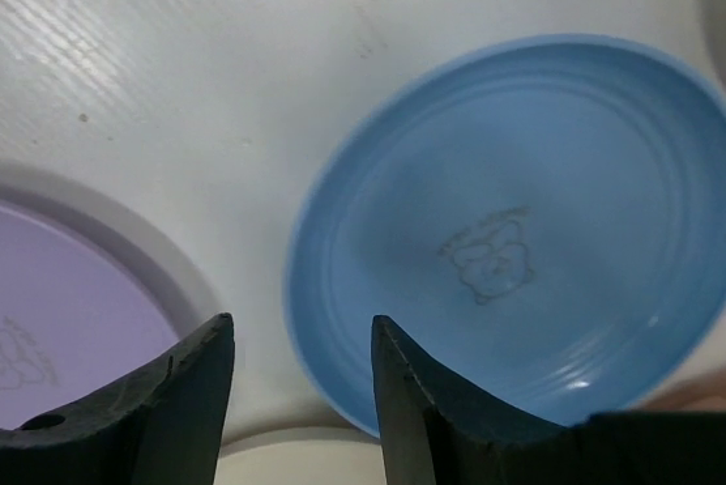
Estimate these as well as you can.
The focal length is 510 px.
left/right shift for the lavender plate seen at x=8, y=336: 142 millimetres left
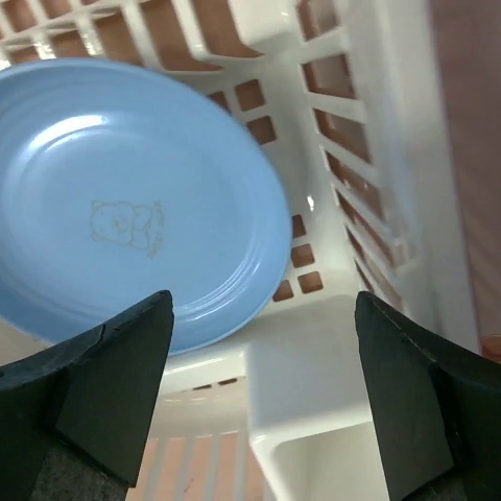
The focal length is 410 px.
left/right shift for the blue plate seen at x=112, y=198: 90 millimetres left
